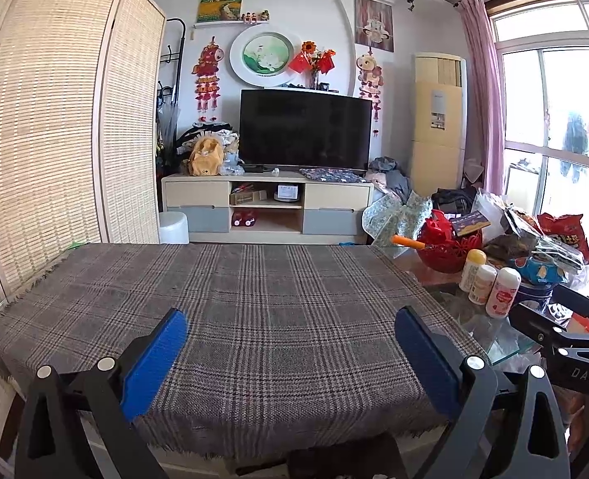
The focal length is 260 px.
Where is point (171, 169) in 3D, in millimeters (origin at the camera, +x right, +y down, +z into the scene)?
(-973, -550, 1808)

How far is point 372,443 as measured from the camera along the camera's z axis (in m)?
0.322

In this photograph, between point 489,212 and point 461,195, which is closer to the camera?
point 489,212

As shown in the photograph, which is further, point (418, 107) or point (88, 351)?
point (418, 107)

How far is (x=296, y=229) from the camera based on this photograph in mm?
1823

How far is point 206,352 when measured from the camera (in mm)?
337

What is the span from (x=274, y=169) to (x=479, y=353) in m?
1.846

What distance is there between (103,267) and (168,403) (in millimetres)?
471

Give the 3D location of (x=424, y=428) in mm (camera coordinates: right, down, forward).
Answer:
(234, 339, 322)

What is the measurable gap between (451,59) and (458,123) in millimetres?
569

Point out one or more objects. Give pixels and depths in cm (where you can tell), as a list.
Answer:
- plaid grey tablecloth (258,303): 47.0 cm
- rattan screen (42,135)
- TV stand (267,207)

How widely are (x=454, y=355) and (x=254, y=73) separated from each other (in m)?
2.312

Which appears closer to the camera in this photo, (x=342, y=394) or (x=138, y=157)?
(x=342, y=394)

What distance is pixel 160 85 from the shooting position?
172.8 centimetres

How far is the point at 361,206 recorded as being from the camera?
176.7 centimetres

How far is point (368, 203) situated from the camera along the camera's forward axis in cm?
176.4

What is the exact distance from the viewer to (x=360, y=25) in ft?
5.612

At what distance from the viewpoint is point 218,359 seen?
327 millimetres
